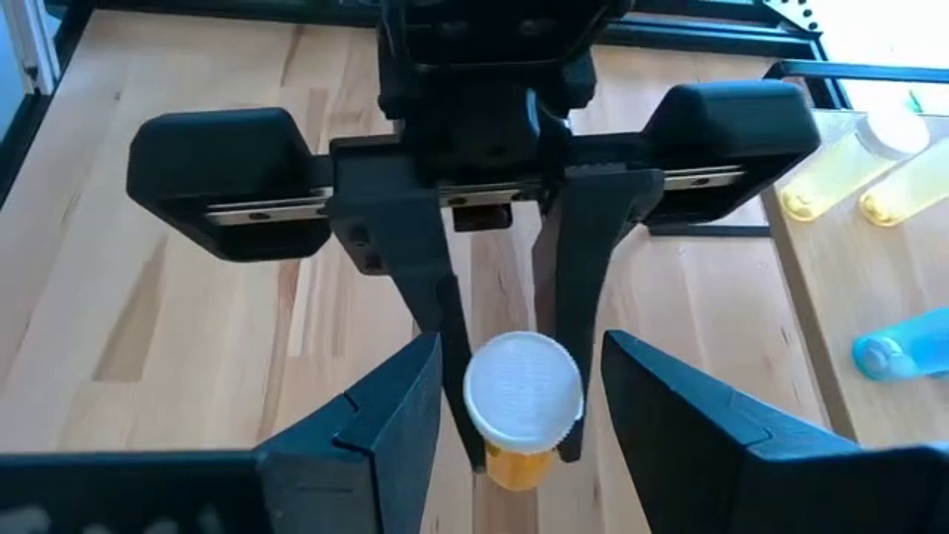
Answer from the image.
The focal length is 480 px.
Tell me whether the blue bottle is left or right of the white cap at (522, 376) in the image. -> right
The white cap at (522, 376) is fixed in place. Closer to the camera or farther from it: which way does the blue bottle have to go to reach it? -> closer
